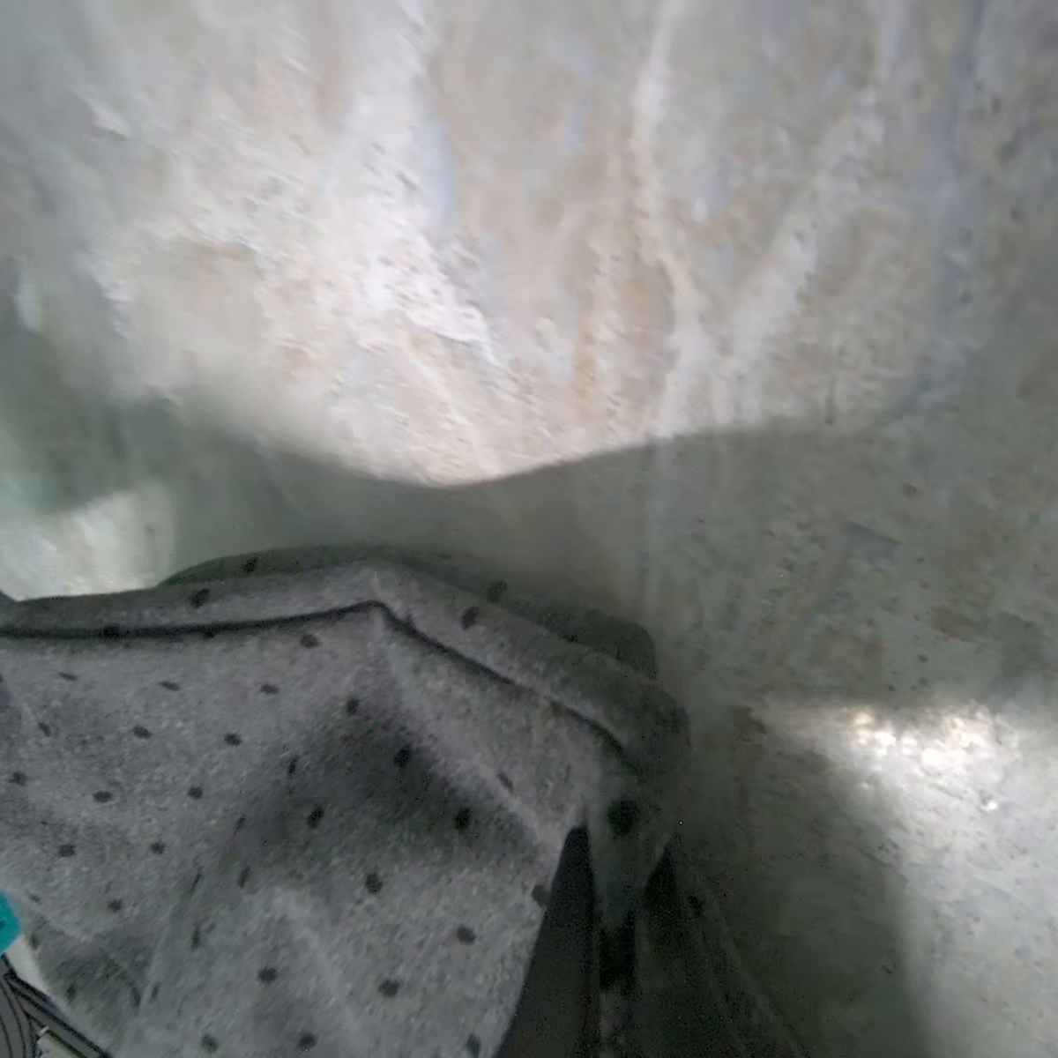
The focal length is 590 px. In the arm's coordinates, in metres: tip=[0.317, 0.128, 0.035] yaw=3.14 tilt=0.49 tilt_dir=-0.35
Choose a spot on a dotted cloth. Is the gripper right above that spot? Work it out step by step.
Dotted cloth: at (278, 769)
Going straight down, the gripper lands at: (673, 747)
Gap right in the image ≈ -0.098 m
Gap up in the image ≈ -0.024 m
Image right, in the arm's axes = (cos(yaw), sin(yaw)) = (cos(3.14), sin(3.14)) = (-1.000, 0.002)
Image up, in the arm's axes = (-sin(yaw), cos(yaw)) = (-0.002, -1.000)
Move = gap right × image right + gap up × image up = -0.098 × (-1.000, 0.002) + (-0.024) × (-0.002, -1.000) = (0.098, 0.024) m
Target = tip + move = (0.317, 0.128) + (0.098, 0.024) = (0.415, 0.152) m
Length of the move = √(0.098² + 0.024²) = 0.101 m
Lined up (within 0.02 m)? 0.101 ≥ 0.02, so no
